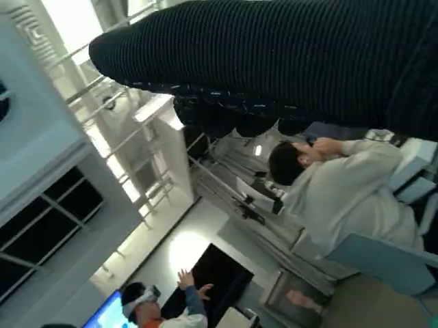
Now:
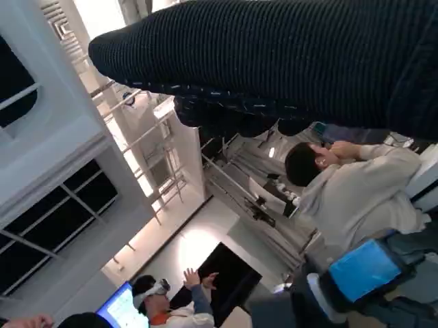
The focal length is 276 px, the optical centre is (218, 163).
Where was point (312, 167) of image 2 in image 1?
[295, 165]
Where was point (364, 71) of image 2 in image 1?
on the gripper
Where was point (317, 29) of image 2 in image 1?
on the gripper
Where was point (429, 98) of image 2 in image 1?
on the gripper
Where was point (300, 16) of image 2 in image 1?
on the gripper
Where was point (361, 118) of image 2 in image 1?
on the gripper
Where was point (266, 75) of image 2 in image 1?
on the gripper
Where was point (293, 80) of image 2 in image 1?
on the gripper
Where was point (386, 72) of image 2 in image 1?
on the gripper
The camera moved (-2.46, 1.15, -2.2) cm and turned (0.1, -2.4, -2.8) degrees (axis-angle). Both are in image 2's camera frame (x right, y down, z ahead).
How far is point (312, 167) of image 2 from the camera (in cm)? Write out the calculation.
In image 1: (295, 165)
Lens distortion: small
Without the rotation = (295, 165) rotated by (-0.1, 2.4, 2.8) degrees = (307, 170)
Disparity in x = 307 − 312 = -5 px, too small to triangulate
Depth by eye ≈ 125.7 cm
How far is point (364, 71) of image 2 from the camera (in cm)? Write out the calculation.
In image 1: it moves with the camera, so can't triangulate
Depth by eye ≈ 5.4 cm
